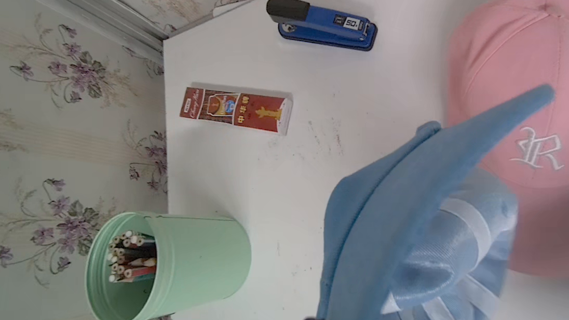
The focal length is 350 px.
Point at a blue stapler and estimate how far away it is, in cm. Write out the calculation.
Location: (308, 24)
Endpoints: (269, 14), (375, 36)
Size in the image = sqrt((375 - 269)^2 + (36 - 14)^2) = 108 px
True size ≈ 14.8 cm
Depth = focal length * true size / size in the image = 350 * 14.8 / 108 = 48.0 cm
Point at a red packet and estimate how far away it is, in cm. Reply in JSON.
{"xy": [256, 110], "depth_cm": 50.9}
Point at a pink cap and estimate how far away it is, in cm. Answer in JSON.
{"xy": [546, 34], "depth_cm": 29.5}
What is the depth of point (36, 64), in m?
0.47
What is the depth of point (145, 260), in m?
0.33
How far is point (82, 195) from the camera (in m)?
0.49
